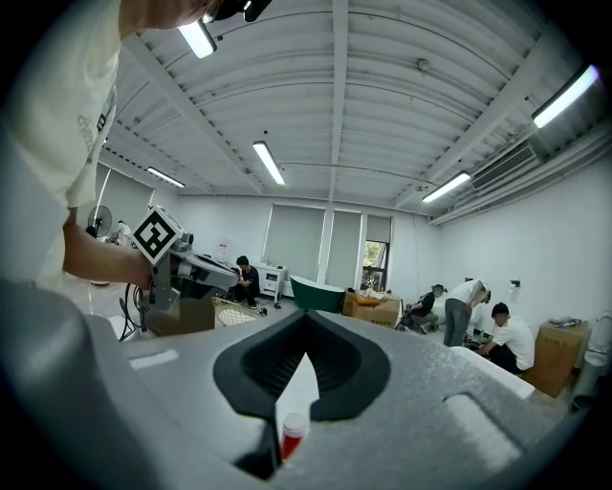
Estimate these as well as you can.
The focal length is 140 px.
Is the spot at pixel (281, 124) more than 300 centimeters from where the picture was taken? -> No
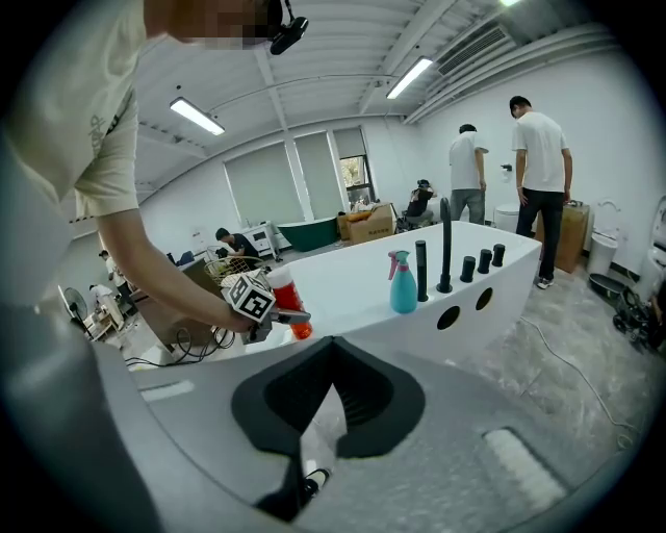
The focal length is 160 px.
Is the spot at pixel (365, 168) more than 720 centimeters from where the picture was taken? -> No
